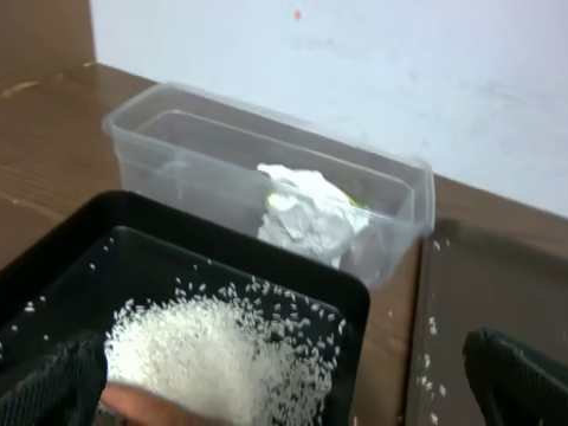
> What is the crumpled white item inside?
The clear plastic container
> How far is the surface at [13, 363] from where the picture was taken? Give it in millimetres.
269 millimeters
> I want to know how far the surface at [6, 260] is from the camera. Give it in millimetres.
333 millimeters
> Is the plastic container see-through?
Yes, the plastic container is see-through.
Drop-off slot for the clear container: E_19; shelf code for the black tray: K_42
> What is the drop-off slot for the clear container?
The drop-off slot for the clear container is E_19.
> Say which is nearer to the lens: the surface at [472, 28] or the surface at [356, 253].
The surface at [356, 253]
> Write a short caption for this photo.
White grains in a black tray
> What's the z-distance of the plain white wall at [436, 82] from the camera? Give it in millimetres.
518 millimeters
